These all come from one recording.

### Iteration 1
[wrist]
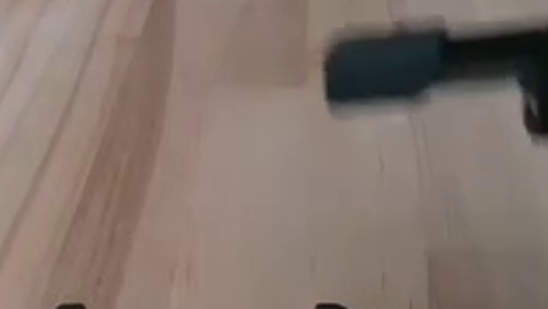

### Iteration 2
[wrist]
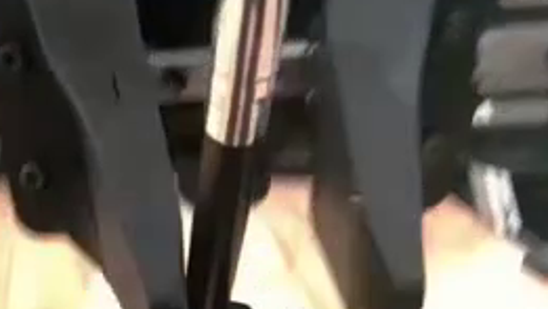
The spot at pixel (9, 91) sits 0.119 meters from the camera.

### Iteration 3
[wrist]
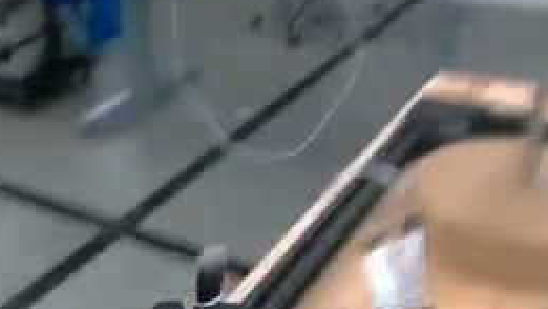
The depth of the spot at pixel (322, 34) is 3.346 meters.
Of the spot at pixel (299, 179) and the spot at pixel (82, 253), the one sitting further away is the spot at pixel (299, 179).
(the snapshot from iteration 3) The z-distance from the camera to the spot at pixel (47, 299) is 1.611 meters.
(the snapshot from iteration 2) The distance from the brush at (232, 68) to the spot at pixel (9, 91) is 0.057 meters.
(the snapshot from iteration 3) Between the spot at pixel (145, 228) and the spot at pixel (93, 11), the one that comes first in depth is the spot at pixel (145, 228).
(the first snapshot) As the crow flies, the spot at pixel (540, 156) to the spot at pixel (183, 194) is 0.151 meters.
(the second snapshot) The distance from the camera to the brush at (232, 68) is 0.081 meters.
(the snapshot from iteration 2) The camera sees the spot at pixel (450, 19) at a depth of 0.135 meters.
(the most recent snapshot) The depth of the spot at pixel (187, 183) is 2.135 meters.
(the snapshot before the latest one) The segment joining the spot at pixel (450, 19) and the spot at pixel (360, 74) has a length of 0.034 meters.
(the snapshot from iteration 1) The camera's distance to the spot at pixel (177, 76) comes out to 0.350 meters.
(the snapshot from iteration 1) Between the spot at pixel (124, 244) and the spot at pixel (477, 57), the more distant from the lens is the spot at pixel (124, 244).
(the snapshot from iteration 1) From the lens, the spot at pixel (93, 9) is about 0.404 meters away.
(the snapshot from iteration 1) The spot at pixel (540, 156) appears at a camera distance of 0.311 meters.
